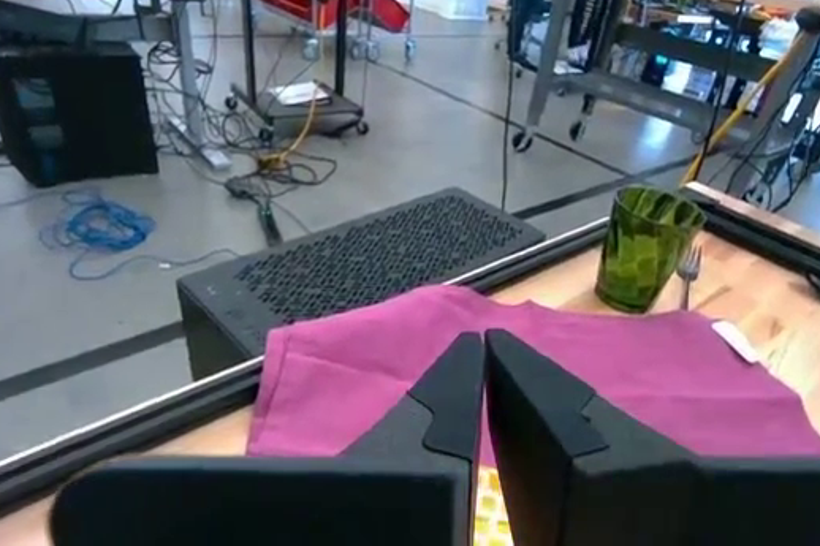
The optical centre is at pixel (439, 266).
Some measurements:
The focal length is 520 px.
With x right, y down, z forward as the camera axes, give the position of the green cup relative to the gripper's fingertips in cm.
(20.1, -6.2, 39.4)

